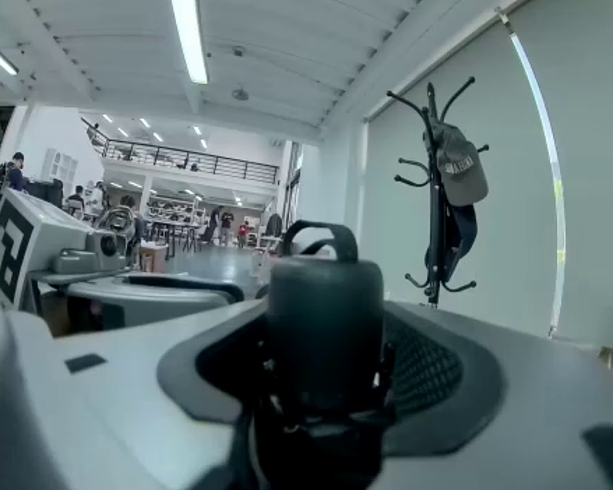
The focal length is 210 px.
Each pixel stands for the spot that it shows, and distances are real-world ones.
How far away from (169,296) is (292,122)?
3364 millimetres

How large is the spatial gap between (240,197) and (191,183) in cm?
99.2

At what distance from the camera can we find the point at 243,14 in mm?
1121

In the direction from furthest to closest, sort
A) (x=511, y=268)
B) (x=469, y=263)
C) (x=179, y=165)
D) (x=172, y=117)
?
(x=179, y=165) > (x=172, y=117) > (x=469, y=263) > (x=511, y=268)

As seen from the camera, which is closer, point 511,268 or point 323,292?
point 323,292

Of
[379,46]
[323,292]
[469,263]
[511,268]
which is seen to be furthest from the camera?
[379,46]

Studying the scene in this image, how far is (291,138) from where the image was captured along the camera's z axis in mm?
3017

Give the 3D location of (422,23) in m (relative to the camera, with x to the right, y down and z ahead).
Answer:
(0.802, -1.580, 0.851)

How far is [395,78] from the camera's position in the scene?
1.420 meters

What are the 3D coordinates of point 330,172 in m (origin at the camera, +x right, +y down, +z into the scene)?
(0.299, -0.944, 2.626)

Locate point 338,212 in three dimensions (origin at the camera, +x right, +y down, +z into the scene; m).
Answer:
(0.346, -0.345, 2.258)

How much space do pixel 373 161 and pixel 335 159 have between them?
600 mm

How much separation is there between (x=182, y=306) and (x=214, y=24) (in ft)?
7.797

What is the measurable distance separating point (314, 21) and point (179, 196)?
12.203 feet

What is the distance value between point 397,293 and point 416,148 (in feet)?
3.806

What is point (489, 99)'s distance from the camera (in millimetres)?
743

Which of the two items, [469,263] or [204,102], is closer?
[469,263]

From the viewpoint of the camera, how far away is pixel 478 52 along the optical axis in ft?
2.327

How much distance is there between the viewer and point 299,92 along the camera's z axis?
2.209 m

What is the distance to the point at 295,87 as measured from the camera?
6.908ft

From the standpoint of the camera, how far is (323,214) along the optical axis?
8.995 ft

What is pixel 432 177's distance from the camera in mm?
552

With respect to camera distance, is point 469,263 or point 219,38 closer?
point 469,263
